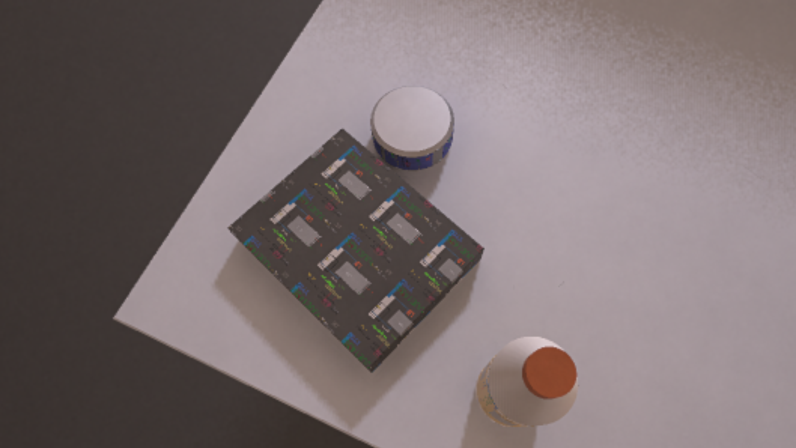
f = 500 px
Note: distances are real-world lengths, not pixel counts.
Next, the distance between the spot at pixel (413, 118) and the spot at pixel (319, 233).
5.9 in.
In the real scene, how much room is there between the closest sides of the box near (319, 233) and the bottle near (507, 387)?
2.8 in.
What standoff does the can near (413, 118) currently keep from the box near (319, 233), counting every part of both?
0.5 in.
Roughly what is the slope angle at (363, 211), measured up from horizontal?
0°.
